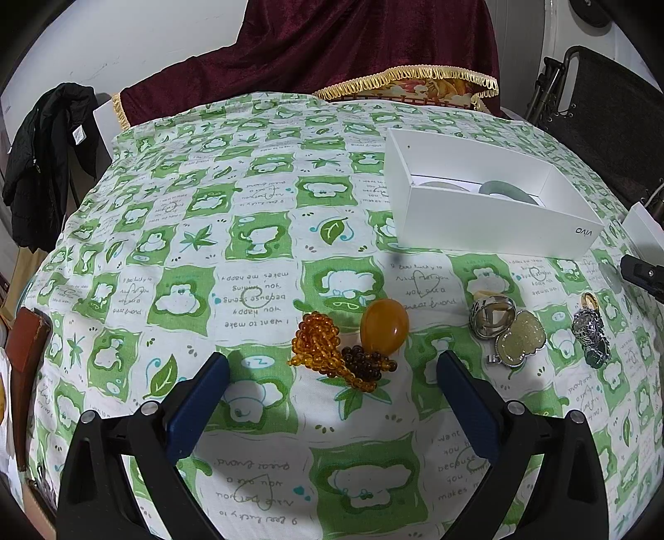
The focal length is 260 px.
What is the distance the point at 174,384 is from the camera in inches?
3.95

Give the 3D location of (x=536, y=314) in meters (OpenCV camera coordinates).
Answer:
(0.128, 0.020, 0.122)

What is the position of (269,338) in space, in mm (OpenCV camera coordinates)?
(-30, 27, 118)

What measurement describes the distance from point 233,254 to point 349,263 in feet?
0.234

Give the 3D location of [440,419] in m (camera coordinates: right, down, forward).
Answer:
(0.048, 0.061, 0.094)

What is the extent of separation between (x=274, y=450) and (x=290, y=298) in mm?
75

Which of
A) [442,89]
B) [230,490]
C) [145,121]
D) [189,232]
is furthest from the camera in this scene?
[442,89]

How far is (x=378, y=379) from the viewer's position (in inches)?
4.04

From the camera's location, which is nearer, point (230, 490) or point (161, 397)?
point (230, 490)

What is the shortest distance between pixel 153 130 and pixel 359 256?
0.447 meters

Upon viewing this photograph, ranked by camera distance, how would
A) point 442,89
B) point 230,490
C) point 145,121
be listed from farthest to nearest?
point 442,89 → point 145,121 → point 230,490

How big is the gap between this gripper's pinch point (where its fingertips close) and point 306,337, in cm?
3.3

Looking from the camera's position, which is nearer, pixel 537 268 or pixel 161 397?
pixel 161 397

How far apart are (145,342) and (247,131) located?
292 millimetres

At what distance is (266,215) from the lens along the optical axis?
170 millimetres

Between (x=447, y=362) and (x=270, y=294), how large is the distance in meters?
0.093

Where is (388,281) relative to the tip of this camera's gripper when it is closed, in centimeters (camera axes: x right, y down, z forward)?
(3.1, -3.6, 0.7)

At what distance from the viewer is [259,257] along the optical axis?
0.484 ft

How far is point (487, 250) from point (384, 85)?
1.299 ft

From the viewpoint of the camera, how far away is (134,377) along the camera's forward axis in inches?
3.90

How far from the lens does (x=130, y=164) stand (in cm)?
28.2

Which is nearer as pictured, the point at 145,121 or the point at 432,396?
the point at 432,396

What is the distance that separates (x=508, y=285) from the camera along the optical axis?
0.135 meters

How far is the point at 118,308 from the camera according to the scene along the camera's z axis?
12.6 centimetres

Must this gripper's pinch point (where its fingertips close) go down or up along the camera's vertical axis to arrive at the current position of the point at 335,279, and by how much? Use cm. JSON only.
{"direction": "up", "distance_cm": 3.6}

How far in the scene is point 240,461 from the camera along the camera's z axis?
8.3cm

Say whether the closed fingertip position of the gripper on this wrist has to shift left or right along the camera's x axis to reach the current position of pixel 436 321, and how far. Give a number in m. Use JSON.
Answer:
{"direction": "right", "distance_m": 0.054}
